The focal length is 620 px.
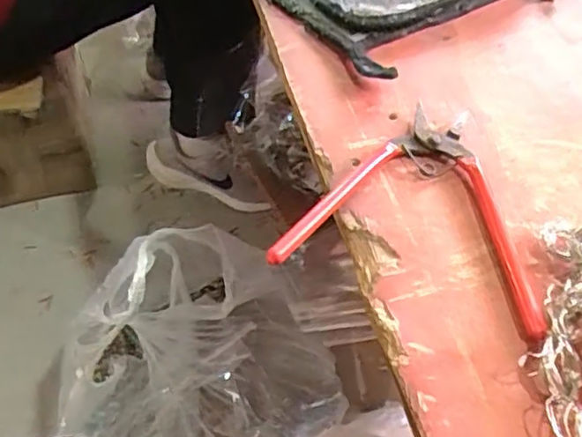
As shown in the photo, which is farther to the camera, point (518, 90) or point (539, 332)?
point (518, 90)

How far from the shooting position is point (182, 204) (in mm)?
1069

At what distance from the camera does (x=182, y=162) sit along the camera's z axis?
3.294 ft

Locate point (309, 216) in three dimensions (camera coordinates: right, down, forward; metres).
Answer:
(0.010, -0.001, 0.316)

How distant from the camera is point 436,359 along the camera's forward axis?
0.280m

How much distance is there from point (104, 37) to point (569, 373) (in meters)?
1.246

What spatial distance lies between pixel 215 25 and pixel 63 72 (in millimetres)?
255

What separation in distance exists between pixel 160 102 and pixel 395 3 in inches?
33.44

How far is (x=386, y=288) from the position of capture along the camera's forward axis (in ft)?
0.992

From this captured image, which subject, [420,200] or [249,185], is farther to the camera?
[249,185]

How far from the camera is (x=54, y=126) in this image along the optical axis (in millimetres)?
946

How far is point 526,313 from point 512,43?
0.743ft

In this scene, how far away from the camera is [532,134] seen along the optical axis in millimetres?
374

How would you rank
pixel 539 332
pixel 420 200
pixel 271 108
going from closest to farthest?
pixel 539 332
pixel 420 200
pixel 271 108

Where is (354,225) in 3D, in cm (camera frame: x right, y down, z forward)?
(3.4, 0.3, 32.7)

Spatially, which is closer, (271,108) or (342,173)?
(342,173)

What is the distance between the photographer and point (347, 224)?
0.329 m

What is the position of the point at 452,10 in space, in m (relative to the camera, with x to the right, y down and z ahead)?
(0.116, -0.149, 0.445)

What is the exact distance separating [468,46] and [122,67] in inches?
38.88

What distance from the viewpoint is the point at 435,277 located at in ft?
1.010

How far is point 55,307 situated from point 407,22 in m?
0.704

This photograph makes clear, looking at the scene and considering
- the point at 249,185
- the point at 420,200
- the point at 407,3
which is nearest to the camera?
the point at 420,200

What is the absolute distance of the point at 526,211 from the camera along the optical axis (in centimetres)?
33.4
